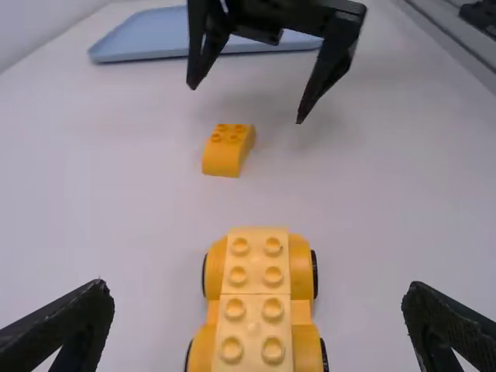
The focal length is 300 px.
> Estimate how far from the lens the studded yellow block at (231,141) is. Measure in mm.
249 mm.
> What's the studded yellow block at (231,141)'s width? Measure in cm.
3 cm.
